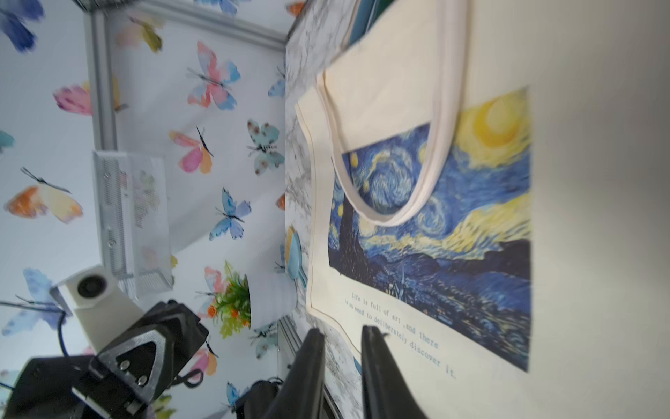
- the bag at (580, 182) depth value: 10.5 cm
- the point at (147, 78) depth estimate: 54.3 cm
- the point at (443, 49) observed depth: 13.8 cm
